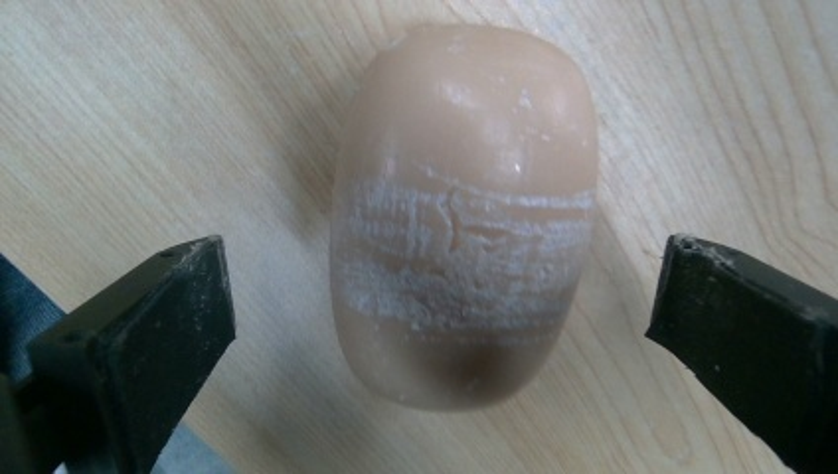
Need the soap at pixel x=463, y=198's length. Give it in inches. Physically, the soap at pixel x=463, y=198 is about 3.3 inches in length.
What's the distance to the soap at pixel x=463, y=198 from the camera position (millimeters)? The distance between the lens and the soap at pixel x=463, y=198 is 72 millimeters.
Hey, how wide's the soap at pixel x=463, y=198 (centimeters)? To grasp the soap at pixel x=463, y=198, the gripper must open about 5.1 centimeters.
